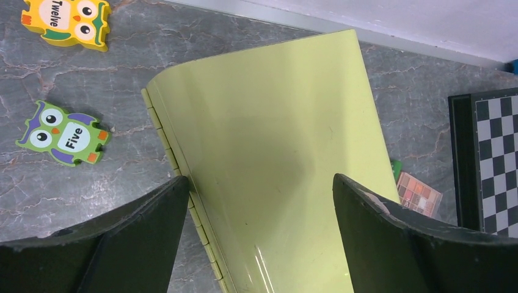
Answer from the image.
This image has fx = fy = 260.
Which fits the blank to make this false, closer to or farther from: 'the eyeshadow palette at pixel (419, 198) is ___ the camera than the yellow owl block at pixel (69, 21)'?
Closer to
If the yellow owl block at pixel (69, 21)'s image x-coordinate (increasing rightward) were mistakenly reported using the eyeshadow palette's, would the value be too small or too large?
Too large
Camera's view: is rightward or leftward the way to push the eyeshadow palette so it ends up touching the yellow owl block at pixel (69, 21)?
Leftward
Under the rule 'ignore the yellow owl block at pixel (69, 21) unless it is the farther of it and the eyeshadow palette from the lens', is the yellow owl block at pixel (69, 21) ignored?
Yes
